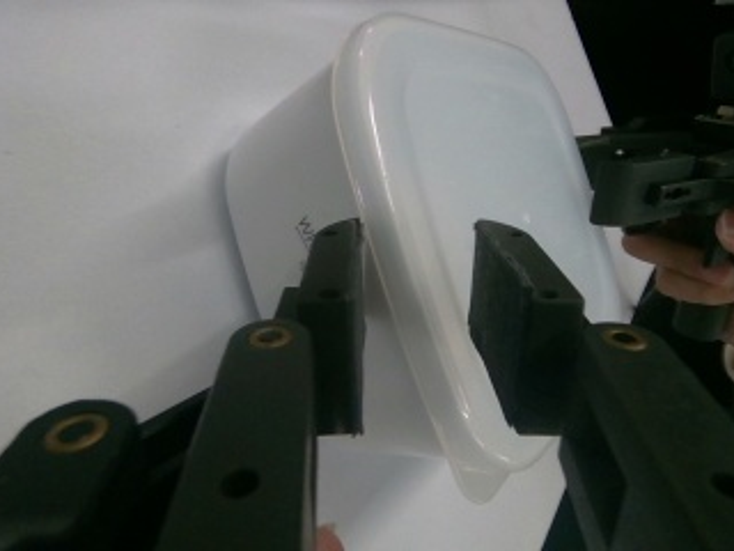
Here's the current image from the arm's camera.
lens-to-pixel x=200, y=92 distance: 149 millimetres
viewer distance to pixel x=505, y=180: 139 millimetres
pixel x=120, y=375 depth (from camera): 116 millimetres
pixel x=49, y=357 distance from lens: 107 millimetres
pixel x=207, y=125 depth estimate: 148 millimetres
